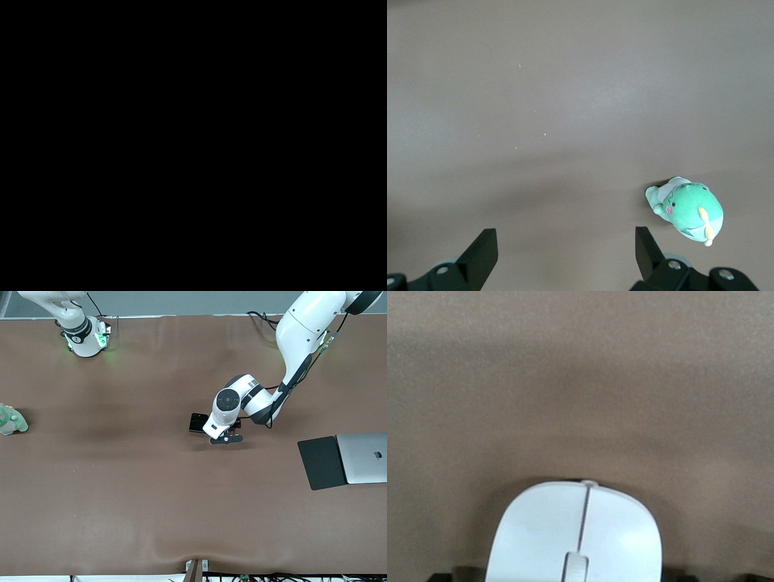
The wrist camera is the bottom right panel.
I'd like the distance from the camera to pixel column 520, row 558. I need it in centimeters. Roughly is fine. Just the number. 12
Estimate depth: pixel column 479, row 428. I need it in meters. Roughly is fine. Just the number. 0.13
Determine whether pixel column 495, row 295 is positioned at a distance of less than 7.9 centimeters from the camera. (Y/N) N.
